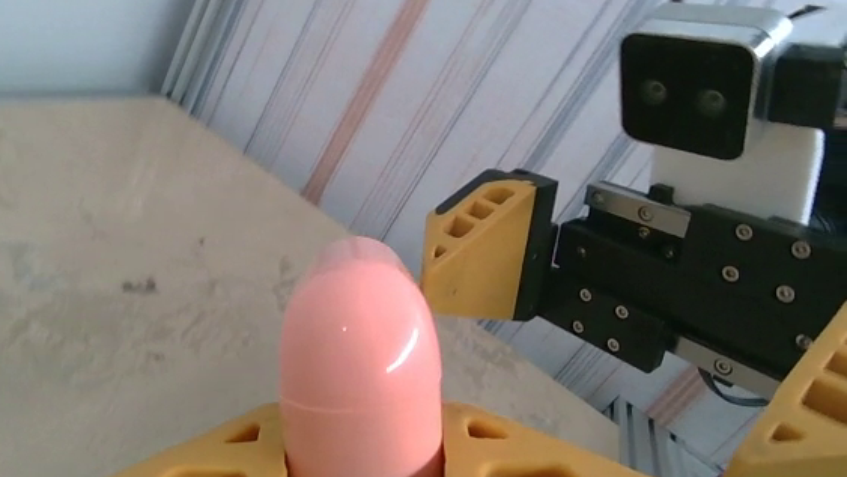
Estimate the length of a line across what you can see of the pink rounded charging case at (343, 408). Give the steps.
True span ≈ 2.0 cm
Edges: (280, 410), (441, 407)
Apparent span = √((441 − 280)² + (410 − 407)²) = 161 px
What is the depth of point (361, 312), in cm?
6.9
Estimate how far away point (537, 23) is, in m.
0.676
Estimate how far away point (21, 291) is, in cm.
39.6
